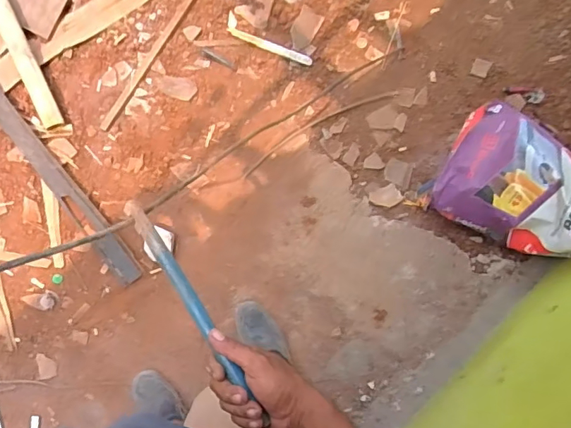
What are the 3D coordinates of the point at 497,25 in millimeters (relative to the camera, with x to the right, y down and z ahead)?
(646, -569, 1664)

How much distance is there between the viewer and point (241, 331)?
1251 mm

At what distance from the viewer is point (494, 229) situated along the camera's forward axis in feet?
4.636

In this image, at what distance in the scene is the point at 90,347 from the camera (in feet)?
4.156

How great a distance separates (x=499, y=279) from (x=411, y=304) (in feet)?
0.854

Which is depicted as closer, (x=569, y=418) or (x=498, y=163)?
(x=569, y=418)

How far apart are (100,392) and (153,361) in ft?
0.558

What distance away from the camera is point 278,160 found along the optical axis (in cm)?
144.1

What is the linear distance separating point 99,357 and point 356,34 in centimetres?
120.3

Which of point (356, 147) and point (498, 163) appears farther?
point (356, 147)

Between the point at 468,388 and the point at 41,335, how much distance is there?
1103 millimetres

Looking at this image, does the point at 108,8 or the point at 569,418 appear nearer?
the point at 569,418

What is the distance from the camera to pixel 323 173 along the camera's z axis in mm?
1455

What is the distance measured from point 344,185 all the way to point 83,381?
36.01 inches

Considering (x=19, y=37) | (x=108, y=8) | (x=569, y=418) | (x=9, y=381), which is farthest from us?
(x=108, y=8)

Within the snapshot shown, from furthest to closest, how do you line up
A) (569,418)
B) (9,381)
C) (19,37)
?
(19,37) > (9,381) > (569,418)

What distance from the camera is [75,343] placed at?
4.105 feet

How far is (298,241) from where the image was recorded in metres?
1.386

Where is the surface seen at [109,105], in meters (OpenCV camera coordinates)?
(-0.504, -0.300, 1.411)

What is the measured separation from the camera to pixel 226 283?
4.374 feet

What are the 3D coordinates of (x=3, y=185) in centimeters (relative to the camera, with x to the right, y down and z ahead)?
(-77.2, -7.4, 131.0)

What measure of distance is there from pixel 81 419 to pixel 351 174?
1.025 meters

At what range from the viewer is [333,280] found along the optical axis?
1.366m
